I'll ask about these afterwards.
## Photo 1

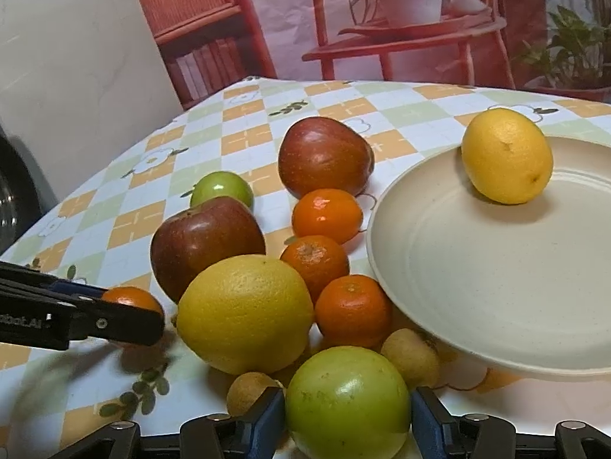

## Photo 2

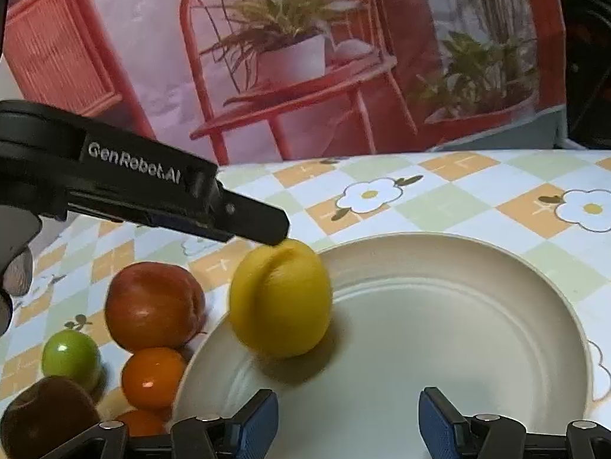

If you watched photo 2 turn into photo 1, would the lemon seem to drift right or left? right
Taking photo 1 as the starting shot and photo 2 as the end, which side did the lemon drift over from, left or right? right
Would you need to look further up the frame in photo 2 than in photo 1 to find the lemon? no
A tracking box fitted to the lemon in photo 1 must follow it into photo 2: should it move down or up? down
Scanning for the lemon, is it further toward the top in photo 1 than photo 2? yes
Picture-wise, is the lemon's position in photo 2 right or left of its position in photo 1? left
